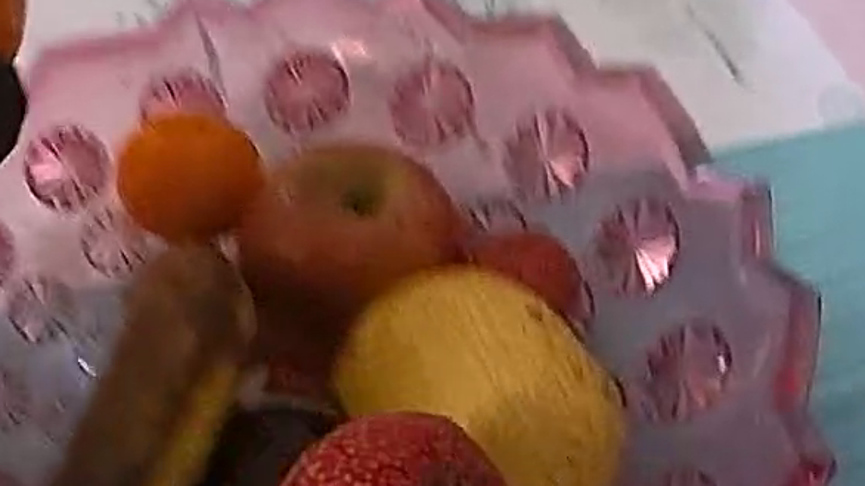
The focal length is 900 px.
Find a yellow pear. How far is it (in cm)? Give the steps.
Location: (484, 390)
Endpoints: (361, 312), (621, 448)
Apparent size = sqrt((621 - 361)**2 + (448 - 312)**2) = 293 px
Physical size ~ 6.7 cm
Depth = focal length * physical size / apparent size = 900 * 6.7 / 293 = 20.6 cm
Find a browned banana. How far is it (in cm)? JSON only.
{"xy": [136, 464], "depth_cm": 17.5}
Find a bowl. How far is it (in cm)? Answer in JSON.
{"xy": [706, 464], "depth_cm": 20.6}
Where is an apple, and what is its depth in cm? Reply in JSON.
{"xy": [347, 213], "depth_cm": 24.3}
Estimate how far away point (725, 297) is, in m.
0.225
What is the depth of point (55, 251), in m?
0.283
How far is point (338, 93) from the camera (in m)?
0.300
